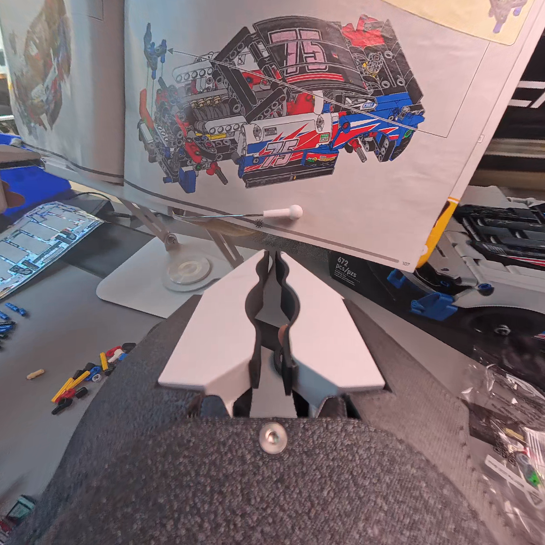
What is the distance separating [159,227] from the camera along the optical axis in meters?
0.367

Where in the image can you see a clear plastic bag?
(508, 448)

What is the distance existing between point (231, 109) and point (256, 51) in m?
0.034

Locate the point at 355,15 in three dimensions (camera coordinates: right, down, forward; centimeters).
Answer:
(4.7, -14.6, 13.4)

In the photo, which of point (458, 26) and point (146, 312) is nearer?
point (458, 26)

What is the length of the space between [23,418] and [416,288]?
1.373 feet

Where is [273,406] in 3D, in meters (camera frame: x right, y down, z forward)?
(0.001, 0.131, 0.229)

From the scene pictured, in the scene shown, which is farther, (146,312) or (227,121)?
(146,312)

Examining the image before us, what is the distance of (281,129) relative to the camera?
15.5 cm

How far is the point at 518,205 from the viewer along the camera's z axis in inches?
6.82

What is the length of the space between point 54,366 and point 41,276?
0.180m

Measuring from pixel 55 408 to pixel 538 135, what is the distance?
17.39 inches

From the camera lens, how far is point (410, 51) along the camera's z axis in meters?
0.135

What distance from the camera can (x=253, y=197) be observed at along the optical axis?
17.1 centimetres

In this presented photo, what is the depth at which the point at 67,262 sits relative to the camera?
0.382 metres

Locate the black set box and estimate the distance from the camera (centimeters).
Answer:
(348, 266), 32.2 centimeters

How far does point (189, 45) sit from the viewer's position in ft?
0.481

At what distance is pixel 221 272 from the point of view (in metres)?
0.355

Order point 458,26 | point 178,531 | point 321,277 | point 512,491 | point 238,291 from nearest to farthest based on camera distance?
point 178,531
point 238,291
point 458,26
point 512,491
point 321,277
